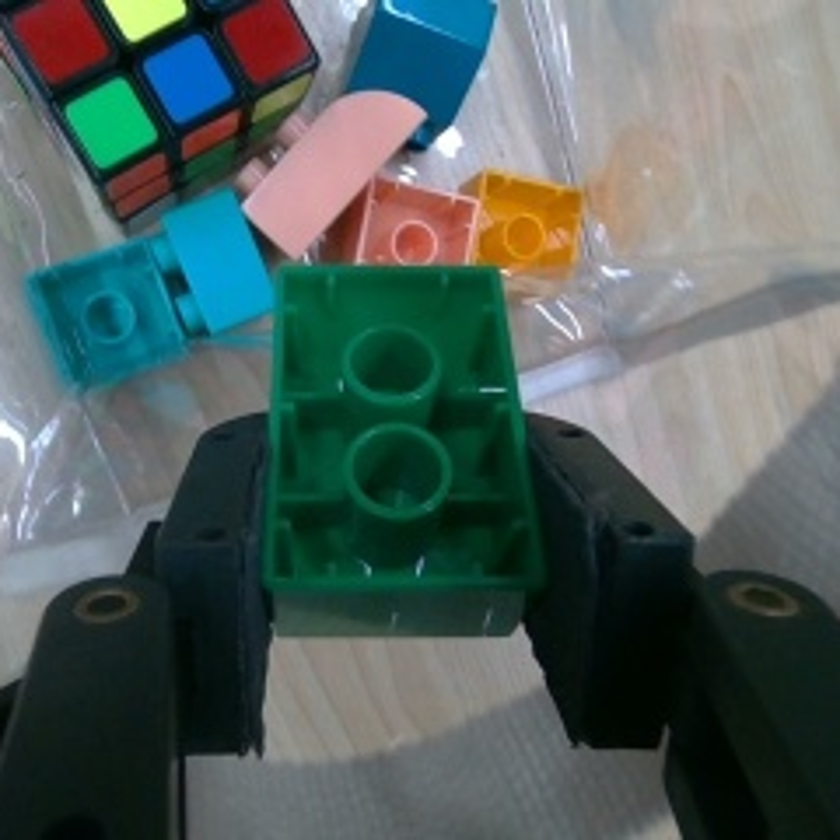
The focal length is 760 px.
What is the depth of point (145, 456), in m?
0.216
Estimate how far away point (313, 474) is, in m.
0.094
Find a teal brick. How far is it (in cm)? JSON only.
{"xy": [99, 316], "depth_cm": 19.2}
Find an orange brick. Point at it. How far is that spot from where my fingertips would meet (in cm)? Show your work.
Where the fingertips would meet: at (388, 464), depth: about 11.2 cm
Orange brick: at (530, 218), depth: about 21.5 cm
Forward = object depth - fingertip depth = 21.5 - 11.2 = 10.3 cm
Right of the fingertips: about 4.8 cm
Down from the fingertips: about -6.3 cm
Total distance = sqrt(forward^2 + right^2 + down^2) = sqrt(10.3^2 + 4.8^2 + (-6.3)^2) = 13.0 cm
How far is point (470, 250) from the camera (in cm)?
21.0
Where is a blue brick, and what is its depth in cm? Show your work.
Pixel: (421, 57)
Edges: (357, 43), (470, 81)
Apparent size = sqrt((470 - 357)^2 + (81 - 43)^2) = 119 px
Real size: about 3.1 cm
Depth = focal length * real size / apparent size = 760 * 3.1 / 119 = 19.8 cm
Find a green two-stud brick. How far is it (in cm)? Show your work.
Pixel: (393, 453)
Edges: (402, 267), (402, 635)
Apparent size = 635 - 267 = 368 px
Real size: about 4.8 cm
Depth = focal length * real size / apparent size = 760 * 4.8 / 368 = 9.9 cm
